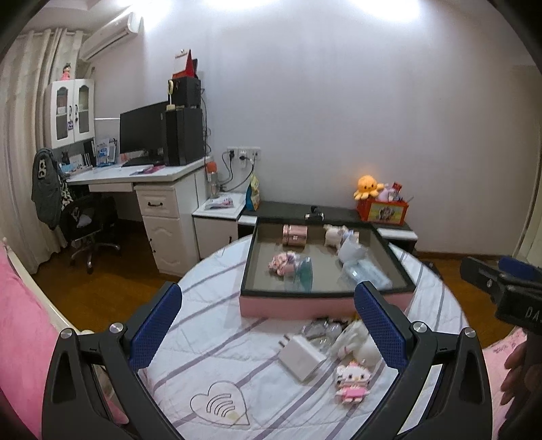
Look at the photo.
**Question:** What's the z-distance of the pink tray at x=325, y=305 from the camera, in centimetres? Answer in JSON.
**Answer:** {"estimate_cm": 28}

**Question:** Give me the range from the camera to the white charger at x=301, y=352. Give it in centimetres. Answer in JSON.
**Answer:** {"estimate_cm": 21}

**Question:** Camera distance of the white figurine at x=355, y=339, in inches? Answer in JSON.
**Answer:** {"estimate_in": 8}

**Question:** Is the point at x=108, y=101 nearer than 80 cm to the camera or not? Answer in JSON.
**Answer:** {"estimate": false}

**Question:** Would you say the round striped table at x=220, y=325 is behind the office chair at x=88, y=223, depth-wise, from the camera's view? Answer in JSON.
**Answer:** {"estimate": false}

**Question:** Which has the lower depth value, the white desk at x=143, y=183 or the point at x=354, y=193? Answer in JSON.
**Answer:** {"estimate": "white desk at x=143, y=183"}

